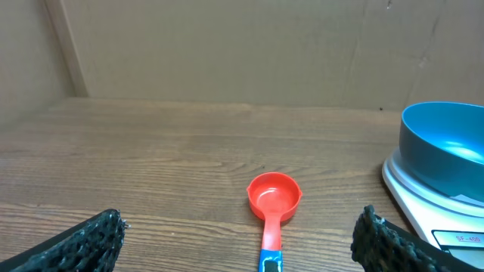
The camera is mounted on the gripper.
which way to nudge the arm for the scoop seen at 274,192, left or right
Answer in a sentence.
To bring the tool in line with the scoop seen at 274,192, nudge it right.

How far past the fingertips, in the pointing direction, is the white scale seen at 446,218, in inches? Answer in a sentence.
For the fingertips to be even with the white scale seen at 446,218, the arm must advance 5.3 in.

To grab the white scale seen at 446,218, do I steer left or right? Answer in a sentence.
In the photo, the white scale seen at 446,218 is found to the right of the gripper.

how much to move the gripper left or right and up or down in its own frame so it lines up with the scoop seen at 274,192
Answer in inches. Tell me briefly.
The gripper should go 1.7 in right and 5.4 in down.

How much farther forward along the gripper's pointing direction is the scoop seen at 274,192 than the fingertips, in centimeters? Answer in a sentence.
Moving straight along its axis, the tool tip reaches the level of the scoop seen at 274,192 after 19.0 cm.

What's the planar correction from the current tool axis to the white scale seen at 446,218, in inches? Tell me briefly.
It's 9.1 in right and 5.2 in down.

